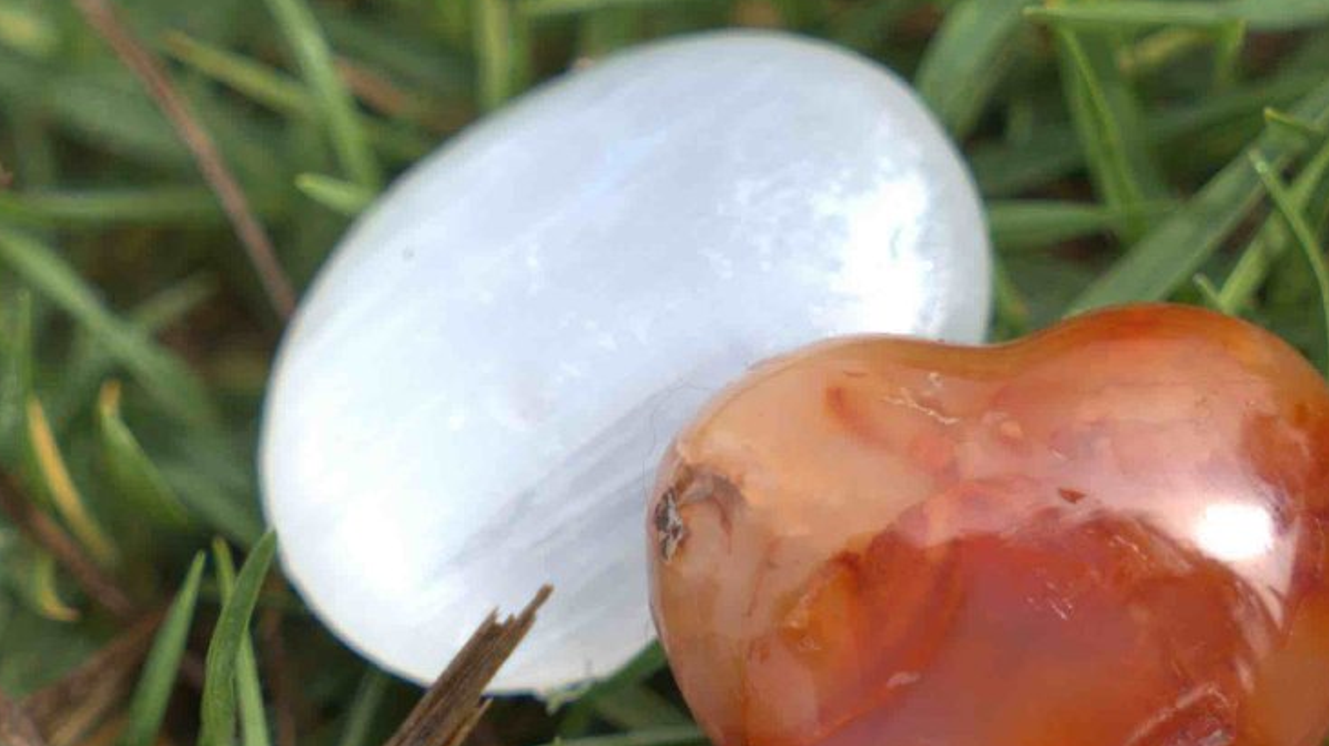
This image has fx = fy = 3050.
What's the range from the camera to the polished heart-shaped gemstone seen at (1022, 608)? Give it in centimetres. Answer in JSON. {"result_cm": 11.8}
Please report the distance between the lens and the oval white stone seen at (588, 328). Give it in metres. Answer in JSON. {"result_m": 0.131}
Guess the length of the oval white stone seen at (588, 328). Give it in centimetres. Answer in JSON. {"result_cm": 3.4}
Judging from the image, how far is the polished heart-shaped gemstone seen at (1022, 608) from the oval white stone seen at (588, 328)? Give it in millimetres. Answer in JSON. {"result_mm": 24}
